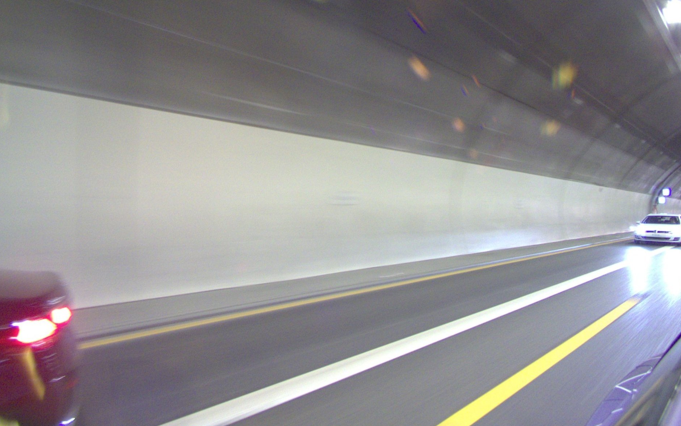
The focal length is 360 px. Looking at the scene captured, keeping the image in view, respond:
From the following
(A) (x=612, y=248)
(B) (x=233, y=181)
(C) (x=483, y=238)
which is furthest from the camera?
(A) (x=612, y=248)

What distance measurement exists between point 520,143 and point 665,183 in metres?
29.6

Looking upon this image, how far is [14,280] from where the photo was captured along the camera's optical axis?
4807mm

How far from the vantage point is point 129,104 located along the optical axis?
555 centimetres

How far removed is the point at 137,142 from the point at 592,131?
60.4 feet

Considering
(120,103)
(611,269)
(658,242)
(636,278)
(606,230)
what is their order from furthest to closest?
(606,230) → (658,242) → (611,269) → (636,278) → (120,103)

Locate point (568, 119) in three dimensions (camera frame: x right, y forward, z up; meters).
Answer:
(9.16, 14.56, 3.63)

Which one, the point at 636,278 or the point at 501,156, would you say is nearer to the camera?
the point at 636,278

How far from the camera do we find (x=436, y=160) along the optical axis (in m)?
10.9

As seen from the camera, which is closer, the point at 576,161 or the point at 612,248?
the point at 612,248

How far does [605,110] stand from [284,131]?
1521cm

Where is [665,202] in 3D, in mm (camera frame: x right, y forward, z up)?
(32831, 36836, 1070)

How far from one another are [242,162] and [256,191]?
63 centimetres

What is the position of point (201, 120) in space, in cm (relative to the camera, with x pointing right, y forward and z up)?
(-246, 633, 158)

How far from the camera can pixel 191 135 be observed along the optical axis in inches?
248

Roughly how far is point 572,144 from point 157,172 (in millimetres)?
17354

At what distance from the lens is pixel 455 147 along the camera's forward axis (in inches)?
445

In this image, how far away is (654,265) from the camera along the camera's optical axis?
33.4ft

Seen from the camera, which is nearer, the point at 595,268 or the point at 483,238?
the point at 595,268

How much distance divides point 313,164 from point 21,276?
527cm

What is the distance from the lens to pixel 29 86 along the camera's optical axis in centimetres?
478

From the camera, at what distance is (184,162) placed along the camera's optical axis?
20.8 ft

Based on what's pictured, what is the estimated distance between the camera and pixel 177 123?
6.12 m
